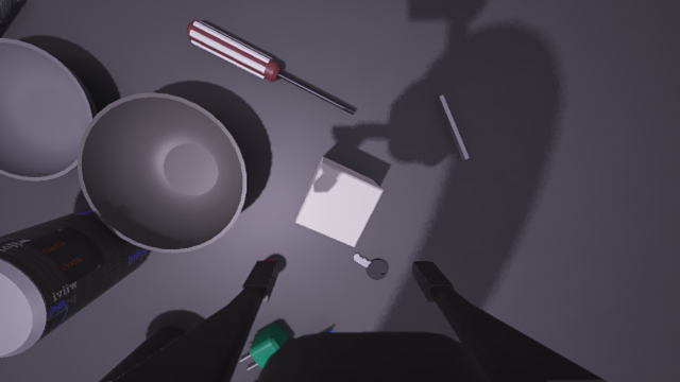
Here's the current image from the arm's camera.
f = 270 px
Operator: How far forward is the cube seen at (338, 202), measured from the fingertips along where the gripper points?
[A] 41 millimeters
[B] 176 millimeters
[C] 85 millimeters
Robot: C
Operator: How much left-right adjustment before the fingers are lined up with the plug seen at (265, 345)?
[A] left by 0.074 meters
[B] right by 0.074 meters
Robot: A
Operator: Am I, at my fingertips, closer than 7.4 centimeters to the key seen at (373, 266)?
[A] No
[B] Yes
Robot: A
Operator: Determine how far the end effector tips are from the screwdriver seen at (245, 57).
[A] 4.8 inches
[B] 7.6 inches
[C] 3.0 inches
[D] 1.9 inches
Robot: B
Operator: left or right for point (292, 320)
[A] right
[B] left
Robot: B
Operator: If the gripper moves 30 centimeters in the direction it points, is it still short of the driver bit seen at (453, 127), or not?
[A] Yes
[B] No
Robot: B
